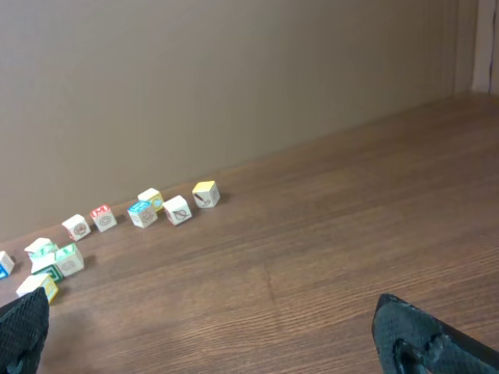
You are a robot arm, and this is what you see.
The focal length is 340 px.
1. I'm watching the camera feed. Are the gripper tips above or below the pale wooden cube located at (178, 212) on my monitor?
Below.
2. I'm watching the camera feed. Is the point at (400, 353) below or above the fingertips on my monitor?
Below.
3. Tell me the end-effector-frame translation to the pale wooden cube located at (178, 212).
Left 51 mm, then down 174 mm, then forward 372 mm.
